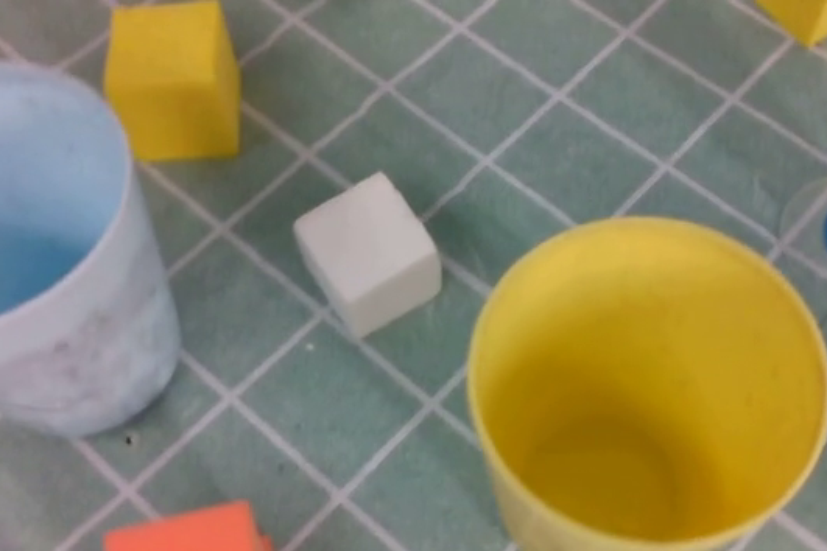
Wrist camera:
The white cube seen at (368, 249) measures 4 cm across.
